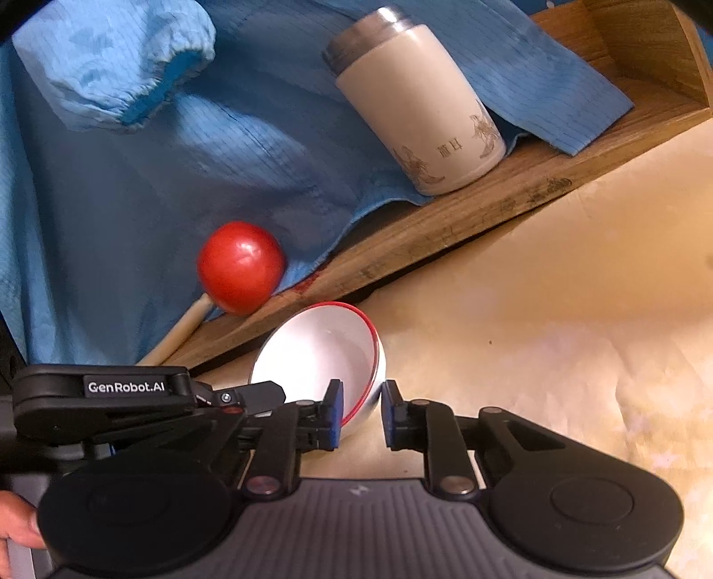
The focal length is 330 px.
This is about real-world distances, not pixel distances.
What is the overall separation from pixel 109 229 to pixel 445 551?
1.430ft

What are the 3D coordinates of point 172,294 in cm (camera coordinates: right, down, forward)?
(-23.0, -1.6, 36.0)

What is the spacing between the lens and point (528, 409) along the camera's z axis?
0.12 m

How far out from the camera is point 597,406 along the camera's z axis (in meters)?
0.10

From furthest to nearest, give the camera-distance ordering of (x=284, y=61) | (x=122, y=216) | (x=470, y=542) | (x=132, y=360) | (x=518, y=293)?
(x=132, y=360)
(x=122, y=216)
(x=284, y=61)
(x=518, y=293)
(x=470, y=542)

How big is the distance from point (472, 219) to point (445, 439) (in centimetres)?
11.3

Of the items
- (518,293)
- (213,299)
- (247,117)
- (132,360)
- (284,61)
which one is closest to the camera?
(518,293)

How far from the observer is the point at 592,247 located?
0.12 m

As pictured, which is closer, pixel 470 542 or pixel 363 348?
pixel 470 542

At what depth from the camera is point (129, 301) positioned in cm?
36.1

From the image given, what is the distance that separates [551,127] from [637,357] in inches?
4.73

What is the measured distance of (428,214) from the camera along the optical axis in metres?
0.17

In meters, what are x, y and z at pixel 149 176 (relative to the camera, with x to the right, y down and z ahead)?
(-0.185, -0.116, 0.231)

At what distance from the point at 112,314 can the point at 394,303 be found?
396mm

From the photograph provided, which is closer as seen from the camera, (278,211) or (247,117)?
(247,117)

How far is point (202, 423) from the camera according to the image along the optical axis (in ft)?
0.25

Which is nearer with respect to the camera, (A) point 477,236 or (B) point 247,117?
(A) point 477,236

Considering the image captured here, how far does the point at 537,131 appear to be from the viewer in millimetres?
138

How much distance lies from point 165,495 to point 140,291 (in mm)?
397

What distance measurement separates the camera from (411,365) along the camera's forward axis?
195 millimetres

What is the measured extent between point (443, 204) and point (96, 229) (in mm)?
405

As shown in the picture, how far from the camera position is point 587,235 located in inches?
4.65

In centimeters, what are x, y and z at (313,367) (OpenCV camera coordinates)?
(-2.6, 3.4, 18.6)
